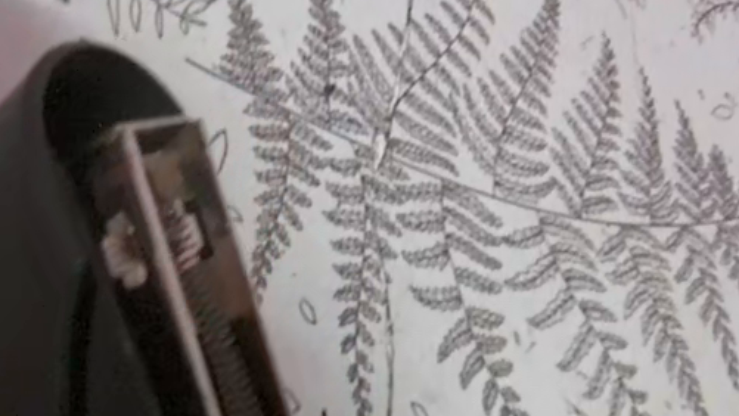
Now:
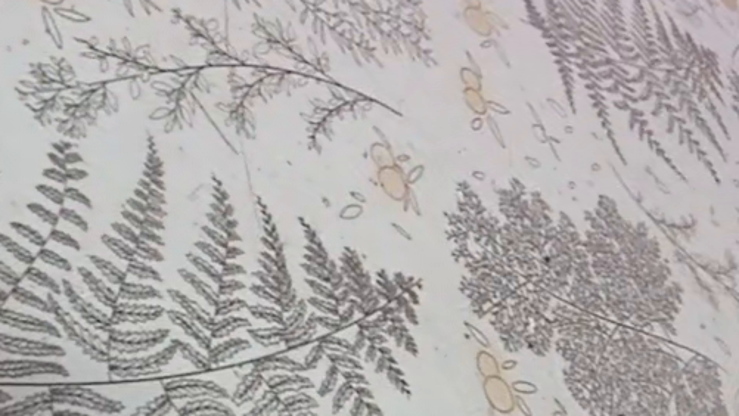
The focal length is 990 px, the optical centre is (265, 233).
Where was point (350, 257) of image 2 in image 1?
[717, 156]
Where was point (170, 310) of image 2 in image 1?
[551, 147]
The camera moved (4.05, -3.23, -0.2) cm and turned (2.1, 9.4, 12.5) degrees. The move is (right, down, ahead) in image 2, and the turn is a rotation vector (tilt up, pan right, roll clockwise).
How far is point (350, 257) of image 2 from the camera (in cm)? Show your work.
In image 1: (717, 156)
Lens distortion: small
Corrected for the turn = (717, 156) rotated by (-2.1, -9.4, -12.5) degrees = (511, 122)
Shift in x = 511 − 350 = 161 px
Pixels from centre = 511 − 265 = 246 px
Depth = (focal length × move right − pixels from centre × move ahead) / shift = (990 × 4.05 − 246 × (-0.2)) / 161 = (4009.5 − (-49.2)) / 161 = 4058.7 / 161 = 25.2 cm
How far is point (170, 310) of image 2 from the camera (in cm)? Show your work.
In image 1: (551, 147)
Lens distortion: small
Corrected for the turn = (551, 147) rotated by (-2.1, -9.4, -12.5) degrees = (362, 145)
Shift in x = 362 − 170 = 192 px
Pixels from centre = 362 − 265 = 97 px
Depth = (focal length × move right − pixels from centre × move ahead) / shift = (990 × 4.05 − 97 × (-0.2)) / 192 = (4009.5 − (-19.4)) / 192 = 4028.9 / 192 = 21.0 cm
